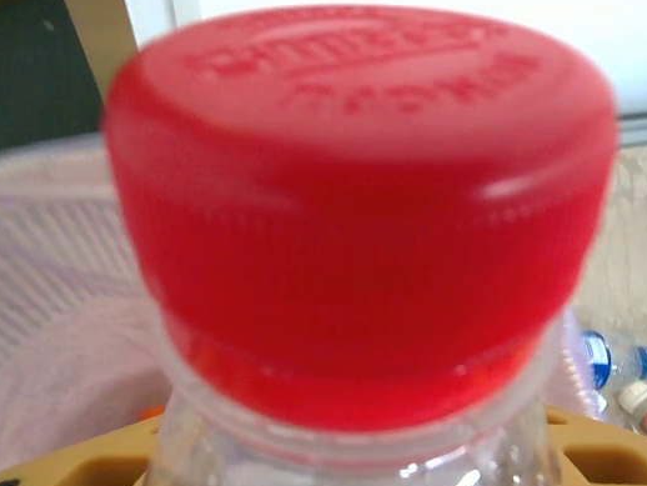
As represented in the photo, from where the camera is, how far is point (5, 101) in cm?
149.4

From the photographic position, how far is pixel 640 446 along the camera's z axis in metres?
0.067

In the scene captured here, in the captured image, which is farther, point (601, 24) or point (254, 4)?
point (601, 24)

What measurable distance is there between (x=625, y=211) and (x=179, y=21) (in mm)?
554

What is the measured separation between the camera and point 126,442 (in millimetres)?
76

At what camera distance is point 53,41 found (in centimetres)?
162.2

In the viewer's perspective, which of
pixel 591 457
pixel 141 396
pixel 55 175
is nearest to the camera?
pixel 591 457

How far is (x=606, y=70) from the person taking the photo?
634 millimetres

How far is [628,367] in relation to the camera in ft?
1.465

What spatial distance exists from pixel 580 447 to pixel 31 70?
73.16 inches

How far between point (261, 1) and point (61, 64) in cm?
140.9

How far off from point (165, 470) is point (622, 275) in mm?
599

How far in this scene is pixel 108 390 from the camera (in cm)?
32.9

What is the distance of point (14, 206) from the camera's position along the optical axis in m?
0.179

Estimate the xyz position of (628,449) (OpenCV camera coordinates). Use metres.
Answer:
(0.044, 0.030, 0.067)

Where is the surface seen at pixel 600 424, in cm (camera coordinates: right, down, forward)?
(4.4, 2.9, 7.4)

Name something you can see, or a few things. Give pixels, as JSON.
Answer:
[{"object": "red cap", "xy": [360, 195]}]
